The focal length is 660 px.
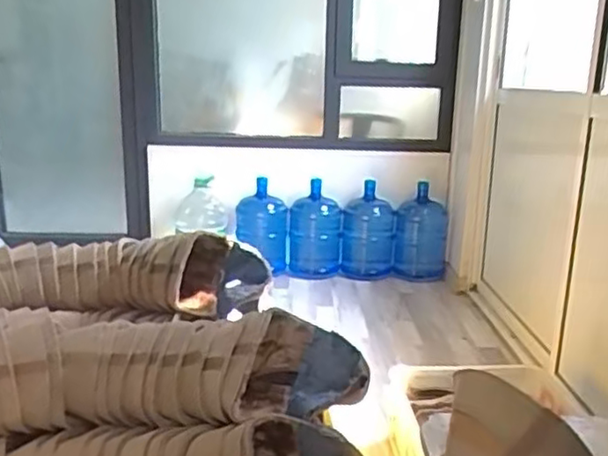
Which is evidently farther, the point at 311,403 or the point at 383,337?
the point at 383,337

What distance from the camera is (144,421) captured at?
1.004 meters

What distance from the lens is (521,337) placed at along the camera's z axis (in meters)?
2.785

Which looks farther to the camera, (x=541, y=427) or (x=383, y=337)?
(x=383, y=337)

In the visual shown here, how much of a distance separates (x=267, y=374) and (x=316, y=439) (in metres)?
0.163

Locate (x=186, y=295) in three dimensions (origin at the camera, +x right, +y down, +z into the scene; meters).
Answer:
(-0.270, 0.156, 1.538)

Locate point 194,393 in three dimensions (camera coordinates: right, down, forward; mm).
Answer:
(-159, 243, 966)

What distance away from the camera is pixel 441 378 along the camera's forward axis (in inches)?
72.98

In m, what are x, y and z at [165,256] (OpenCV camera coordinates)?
(-0.318, 0.067, 1.541)

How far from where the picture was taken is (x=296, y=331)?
3.405 feet

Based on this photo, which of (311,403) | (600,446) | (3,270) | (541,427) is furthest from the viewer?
(3,270)

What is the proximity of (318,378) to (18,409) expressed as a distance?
44.4 centimetres

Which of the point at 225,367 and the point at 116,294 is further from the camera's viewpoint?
the point at 116,294

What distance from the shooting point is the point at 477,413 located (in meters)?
0.670

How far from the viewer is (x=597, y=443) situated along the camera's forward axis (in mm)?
824

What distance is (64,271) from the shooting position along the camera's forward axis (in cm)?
156.7

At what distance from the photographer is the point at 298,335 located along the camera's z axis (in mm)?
1035

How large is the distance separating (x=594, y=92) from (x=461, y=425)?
1.467m

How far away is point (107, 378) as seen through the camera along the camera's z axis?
101.9cm

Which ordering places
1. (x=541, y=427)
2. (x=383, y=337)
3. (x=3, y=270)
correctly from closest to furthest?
(x=541, y=427), (x=3, y=270), (x=383, y=337)

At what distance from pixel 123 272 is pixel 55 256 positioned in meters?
0.159

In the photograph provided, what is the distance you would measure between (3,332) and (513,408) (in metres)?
0.746

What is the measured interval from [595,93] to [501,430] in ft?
4.822
